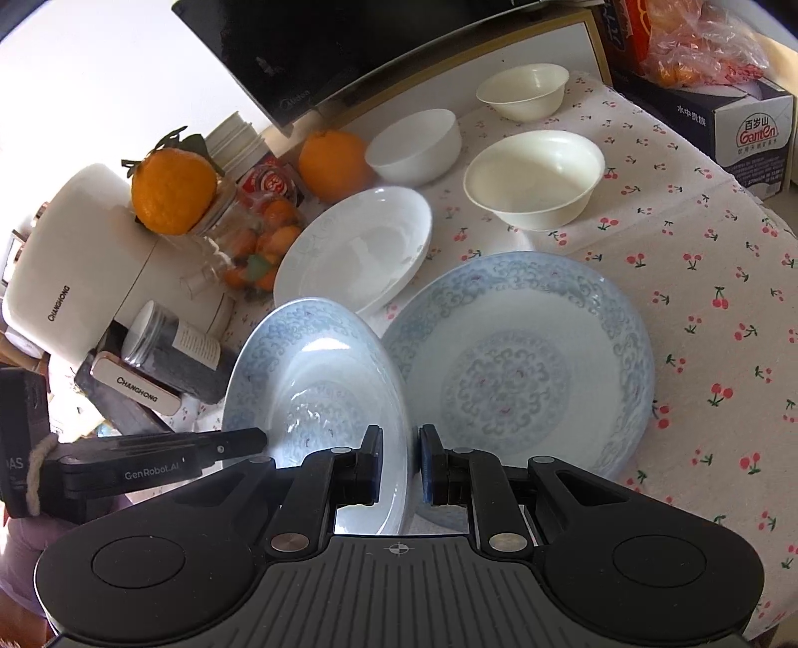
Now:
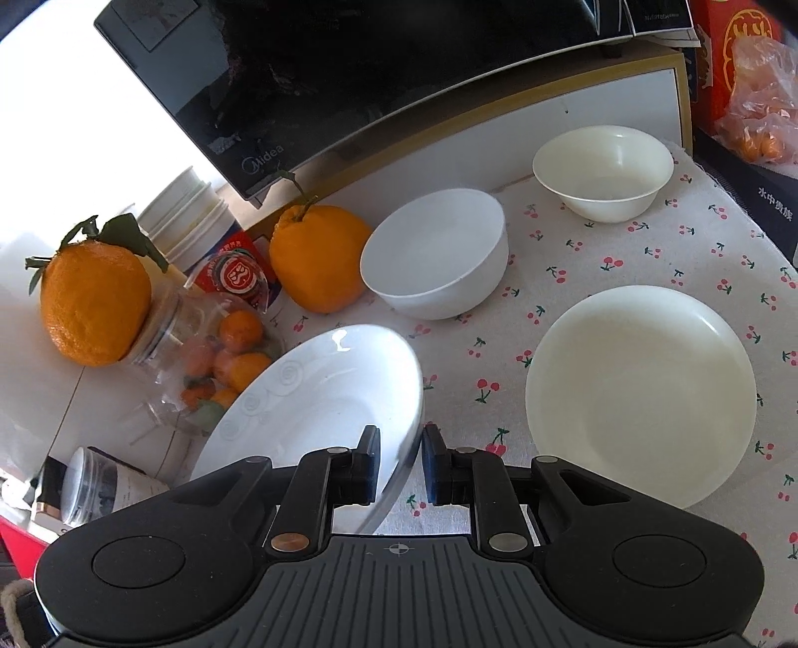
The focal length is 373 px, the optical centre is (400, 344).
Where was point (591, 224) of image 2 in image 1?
[519, 124]
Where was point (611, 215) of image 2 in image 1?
[532, 113]
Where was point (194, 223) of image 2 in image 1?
[243, 146]
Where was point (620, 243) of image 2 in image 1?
[538, 130]
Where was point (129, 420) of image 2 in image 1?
[191, 278]
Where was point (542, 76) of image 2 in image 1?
[483, 38]
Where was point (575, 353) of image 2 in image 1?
[500, 172]
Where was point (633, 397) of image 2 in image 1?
[544, 196]
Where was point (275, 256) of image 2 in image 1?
[305, 159]
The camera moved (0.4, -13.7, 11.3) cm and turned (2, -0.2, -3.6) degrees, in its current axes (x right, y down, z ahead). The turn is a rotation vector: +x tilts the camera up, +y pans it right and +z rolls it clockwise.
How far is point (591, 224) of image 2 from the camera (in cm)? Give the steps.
Match in image 1: (519, 124)
Lens distortion: too large to triangulate
Depth by eye ≈ 25.2 cm
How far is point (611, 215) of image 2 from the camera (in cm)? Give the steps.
Match in image 1: (532, 113)
Lens distortion: too large to triangulate
Depth by eye ≈ 22.3 cm
